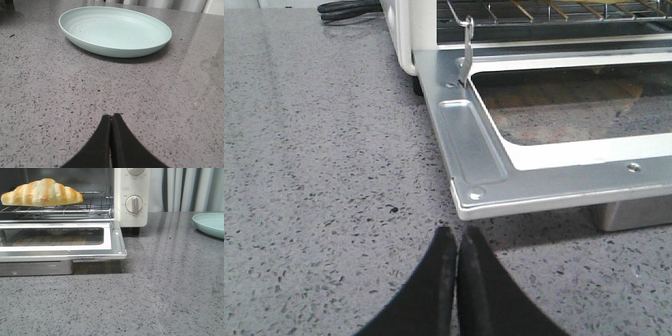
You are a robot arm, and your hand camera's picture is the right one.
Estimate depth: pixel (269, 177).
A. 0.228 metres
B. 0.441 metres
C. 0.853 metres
A
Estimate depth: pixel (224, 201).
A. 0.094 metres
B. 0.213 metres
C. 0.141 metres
B
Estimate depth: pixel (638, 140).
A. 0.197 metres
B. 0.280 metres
A
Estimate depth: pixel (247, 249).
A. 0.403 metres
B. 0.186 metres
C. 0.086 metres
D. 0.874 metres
B
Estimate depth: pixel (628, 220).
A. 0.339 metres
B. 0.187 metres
B
